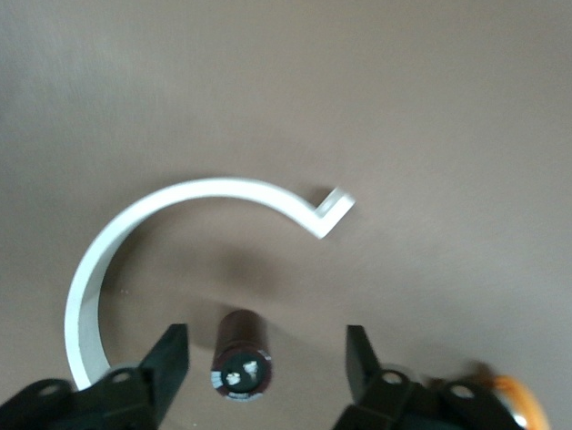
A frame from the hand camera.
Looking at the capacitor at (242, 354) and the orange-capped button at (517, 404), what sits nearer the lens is the capacitor.
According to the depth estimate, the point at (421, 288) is 21.4cm from the camera.
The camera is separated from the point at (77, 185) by 18.7cm.
